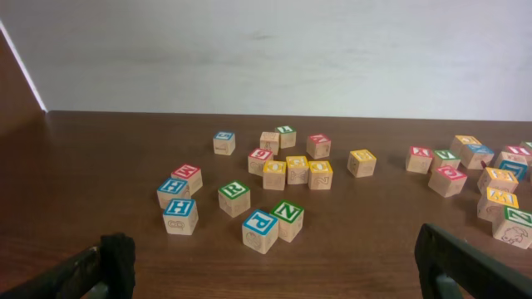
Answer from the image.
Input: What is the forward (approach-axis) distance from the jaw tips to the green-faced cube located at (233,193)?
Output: Along where the gripper points, the separation between its tips and the green-faced cube located at (233,193) is 0.206 meters.
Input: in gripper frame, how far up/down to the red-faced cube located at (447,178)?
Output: The gripper's vertical error to the red-faced cube located at (447,178), expressed in its own frame, is 0.125 meters down.
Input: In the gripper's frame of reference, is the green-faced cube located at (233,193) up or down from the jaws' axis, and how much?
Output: The up/down offset of the green-faced cube located at (233,193) from the tool axis, in gripper coordinates, is 0.124 meters down.
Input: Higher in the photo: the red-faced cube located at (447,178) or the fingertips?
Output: The red-faced cube located at (447,178) is higher in the photo.
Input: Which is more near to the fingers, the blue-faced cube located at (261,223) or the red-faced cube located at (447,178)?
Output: Measured against the blue-faced cube located at (261,223) and the red-faced cube located at (447,178), the gripper tips sit closer to the blue-faced cube.
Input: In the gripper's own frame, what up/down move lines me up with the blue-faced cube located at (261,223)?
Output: For the arm to point straight at the blue-faced cube located at (261,223), its up/down shift in the tool frame is 0.128 meters down.
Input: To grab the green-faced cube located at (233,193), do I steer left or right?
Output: The green-faced cube located at (233,193) is positioned to the gripper's left.
